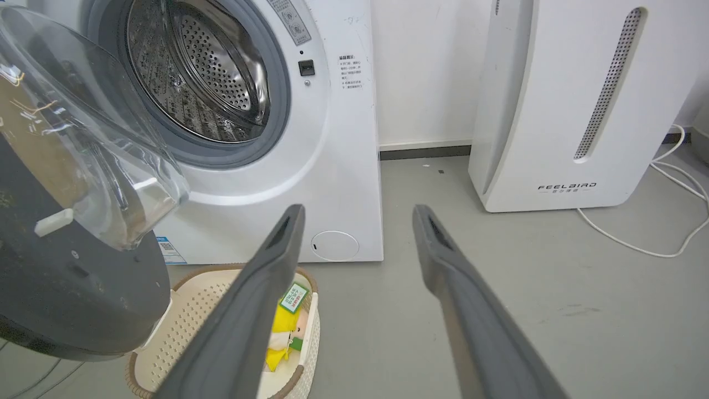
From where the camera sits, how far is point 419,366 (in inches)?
19.90

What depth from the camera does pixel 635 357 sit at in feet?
1.507

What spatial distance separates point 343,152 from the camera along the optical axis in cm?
47.7

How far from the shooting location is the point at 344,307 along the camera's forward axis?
616 mm

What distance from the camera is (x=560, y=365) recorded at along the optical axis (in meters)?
0.471

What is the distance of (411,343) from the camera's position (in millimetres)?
538

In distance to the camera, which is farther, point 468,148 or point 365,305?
point 468,148

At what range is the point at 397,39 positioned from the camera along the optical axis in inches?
31.37

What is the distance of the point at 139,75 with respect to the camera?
1.736 feet

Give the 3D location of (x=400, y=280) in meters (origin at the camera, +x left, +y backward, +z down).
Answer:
(-0.116, -0.652, 0.203)

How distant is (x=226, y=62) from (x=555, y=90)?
0.808m

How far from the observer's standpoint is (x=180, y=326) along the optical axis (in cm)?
52.2

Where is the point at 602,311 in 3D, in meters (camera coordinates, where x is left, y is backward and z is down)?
(-0.509, -0.532, 0.236)

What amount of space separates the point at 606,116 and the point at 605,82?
0.080m

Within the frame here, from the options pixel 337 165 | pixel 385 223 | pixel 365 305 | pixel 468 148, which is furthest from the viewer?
pixel 468 148

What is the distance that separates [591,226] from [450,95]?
0.545m

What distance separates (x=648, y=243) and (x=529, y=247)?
280 mm

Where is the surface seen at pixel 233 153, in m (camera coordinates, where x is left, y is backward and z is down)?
(0.228, -0.523, -0.081)

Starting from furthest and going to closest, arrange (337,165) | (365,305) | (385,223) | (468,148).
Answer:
(468,148)
(385,223)
(365,305)
(337,165)

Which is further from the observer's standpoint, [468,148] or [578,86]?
[468,148]

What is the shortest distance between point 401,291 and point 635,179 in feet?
2.130

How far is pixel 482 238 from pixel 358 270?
34.0 centimetres

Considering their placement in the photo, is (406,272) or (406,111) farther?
(406,111)
